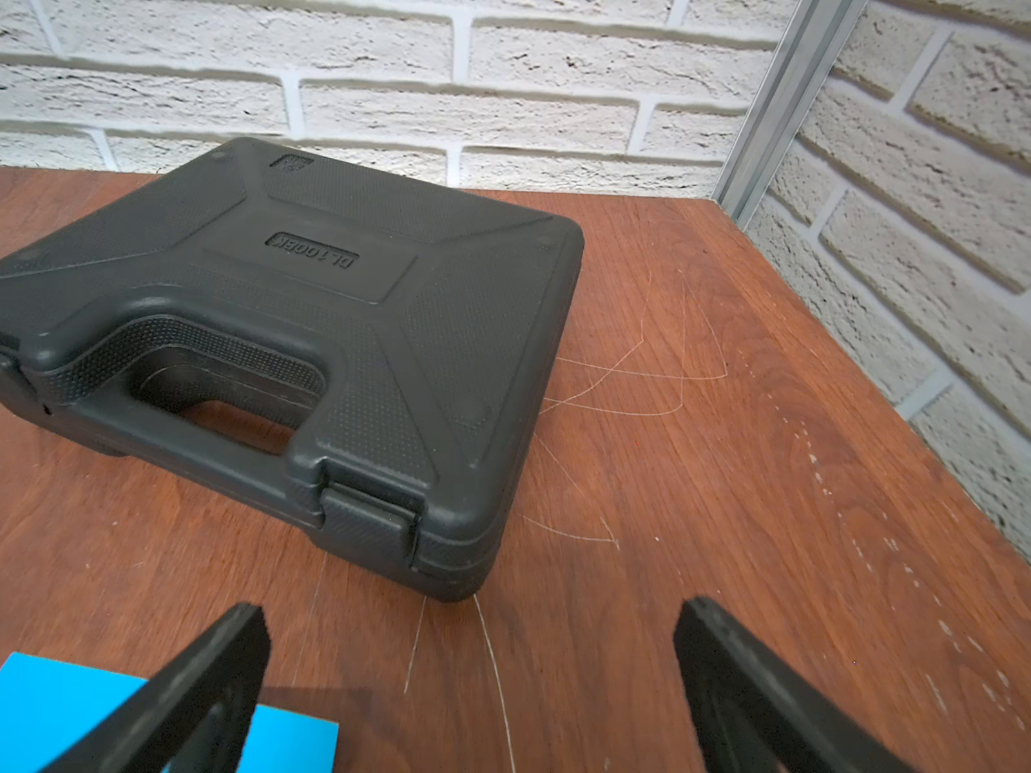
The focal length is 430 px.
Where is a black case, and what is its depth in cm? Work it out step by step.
Pixel: (347, 299)
Endpoints: (3, 258), (535, 418)
Size in the image = sqrt((535 - 3)^2 + (418 - 258)^2) = 556 px
Physical size ≈ 22.2 cm
Distance = focal length * physical size / size in the image = 430 * 22.2 / 556 = 17.2 cm
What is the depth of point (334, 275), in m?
0.186
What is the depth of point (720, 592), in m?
0.181
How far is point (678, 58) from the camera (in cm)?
37.3
